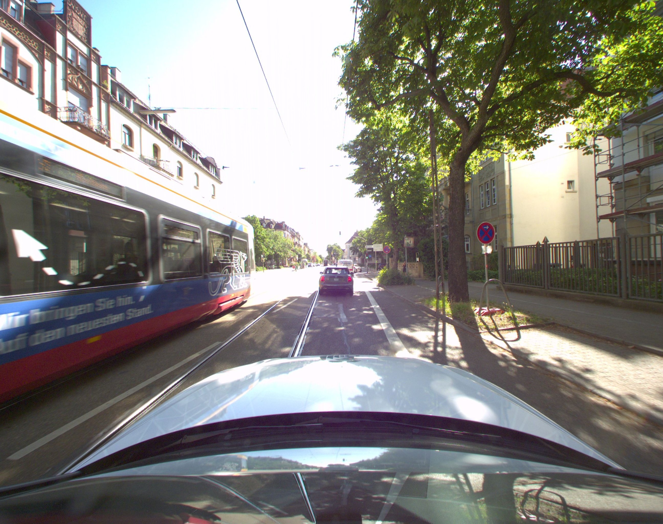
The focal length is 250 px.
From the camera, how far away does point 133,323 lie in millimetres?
3906

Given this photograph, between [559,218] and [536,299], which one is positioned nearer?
[536,299]

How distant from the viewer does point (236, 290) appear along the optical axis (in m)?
8.32

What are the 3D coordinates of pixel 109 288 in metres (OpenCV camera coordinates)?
(-3.18, 0.38, 3.48)

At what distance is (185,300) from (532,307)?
9.30m

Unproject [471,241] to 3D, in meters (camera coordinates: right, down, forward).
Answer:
(13.19, -1.78, 24.13)

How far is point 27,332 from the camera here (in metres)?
2.51

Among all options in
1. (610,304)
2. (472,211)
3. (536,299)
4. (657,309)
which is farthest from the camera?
(472,211)

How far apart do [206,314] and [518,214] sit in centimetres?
2275

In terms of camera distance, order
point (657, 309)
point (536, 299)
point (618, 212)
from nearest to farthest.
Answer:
1. point (657, 309)
2. point (536, 299)
3. point (618, 212)

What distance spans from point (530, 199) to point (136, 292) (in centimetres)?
2493

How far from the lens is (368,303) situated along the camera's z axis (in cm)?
964

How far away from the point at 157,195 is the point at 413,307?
7893 millimetres

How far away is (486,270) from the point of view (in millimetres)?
18018

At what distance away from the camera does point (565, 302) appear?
801 centimetres

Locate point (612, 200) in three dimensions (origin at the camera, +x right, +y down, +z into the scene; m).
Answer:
(13.39, -2.87, 12.02)

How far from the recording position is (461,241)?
26.9ft

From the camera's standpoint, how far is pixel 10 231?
96.2 inches

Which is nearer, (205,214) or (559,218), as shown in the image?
(205,214)

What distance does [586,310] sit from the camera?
6767mm

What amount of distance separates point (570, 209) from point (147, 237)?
27564mm

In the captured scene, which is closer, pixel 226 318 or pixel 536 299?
pixel 226 318

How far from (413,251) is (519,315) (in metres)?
19.4
